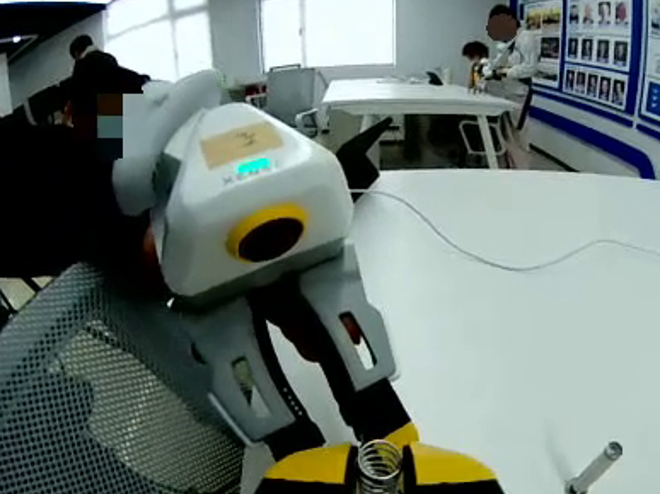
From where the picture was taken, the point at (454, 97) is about 78 inches away.
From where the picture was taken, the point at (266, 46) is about 161 inches away.
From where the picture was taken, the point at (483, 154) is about 84 inches away.
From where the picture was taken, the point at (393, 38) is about 157 inches away.
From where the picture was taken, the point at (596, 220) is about 19 inches away.
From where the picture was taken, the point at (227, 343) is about 5 inches away.
